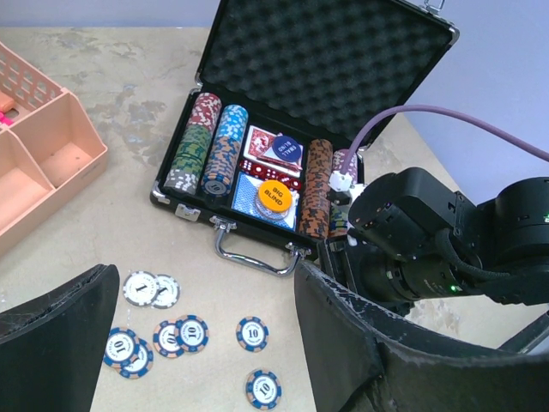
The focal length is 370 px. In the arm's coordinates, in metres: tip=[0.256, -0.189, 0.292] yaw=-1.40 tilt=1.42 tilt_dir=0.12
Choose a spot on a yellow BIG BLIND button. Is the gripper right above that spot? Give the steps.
Yellow BIG BLIND button: at (275, 196)
Where the gripper would land: (132, 379)
Error right in the image: about 0.154 m
Error up in the image: about 0.227 m
Image right, in the arm's axes = (cos(yaw), sin(yaw)) = (cos(-1.40), sin(-1.40)) = (0.170, -0.985)
Image up, in the arm's axes = (-sin(yaw), cos(yaw)) = (0.985, 0.170)
Move = error right * image right + error up * image up = 0.154 * (0.170, -0.985) + 0.227 * (0.985, 0.170) = (0.250, -0.113) m
New position = tip + move = (0.256, -0.189) + (0.250, -0.113) = (0.506, -0.302) m
Distance to move = sqrt(0.250^2 + (-0.113)^2) = 0.274 m
Lined up (within 0.02 m)? 0.274 >= 0.02, so no
